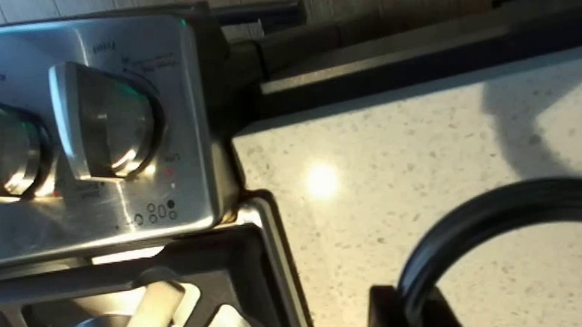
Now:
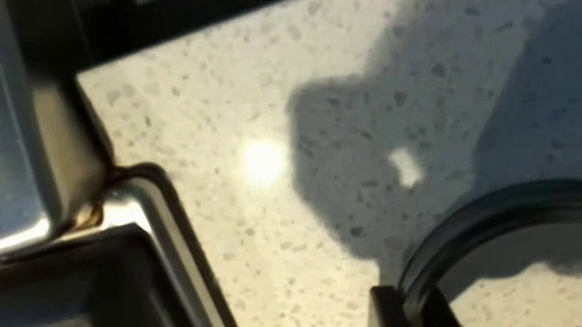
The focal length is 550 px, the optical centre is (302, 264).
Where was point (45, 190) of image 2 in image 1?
[212, 200]
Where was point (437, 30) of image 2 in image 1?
[433, 133]
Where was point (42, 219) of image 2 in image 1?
[209, 215]
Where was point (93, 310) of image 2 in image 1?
[230, 267]
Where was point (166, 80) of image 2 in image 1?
[281, 146]
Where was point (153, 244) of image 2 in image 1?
[262, 235]
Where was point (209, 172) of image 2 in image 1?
[298, 198]
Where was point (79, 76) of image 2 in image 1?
[234, 139]
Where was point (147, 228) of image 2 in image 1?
[260, 226]
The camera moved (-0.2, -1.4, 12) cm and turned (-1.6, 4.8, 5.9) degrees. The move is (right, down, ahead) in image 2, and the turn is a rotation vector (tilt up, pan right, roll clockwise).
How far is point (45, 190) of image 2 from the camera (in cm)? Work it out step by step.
Match in image 1: (212, 200)
Lens distortion: small
Without the rotation = (212, 200) rotated by (1.6, -4.8, -5.9) degrees = (157, 195)
Parallax in x = 157 - 45 = 112 px
Pixels from centre = 157 - 302 = -145 px
Depth = (focal length * move right - pixels from centre * move ahead) / parallax = (550 * (-0.2) - (-145) * 12) / 112 = (-110 - (-1740)) / 112 = 1630 / 112 = 14.6 cm
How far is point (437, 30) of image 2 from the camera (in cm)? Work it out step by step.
Match in image 1: (433, 133)
Lens distortion: small
Without the rotation = (433, 133) rotated by (1.6, -4.8, -5.9) degrees = (371, 108)
Parallax in y = 108 - 30 = 78 px
Pixels from centre = 108 - 264 = -156 px
Depth = (focal length * move down - pixels from centre * move ahead) / parallax = (550 * (-1.4) - (-156) * 12) / 78 = (-770 - (-1872)) / 78 = 1102 / 78 = 14.1 cm
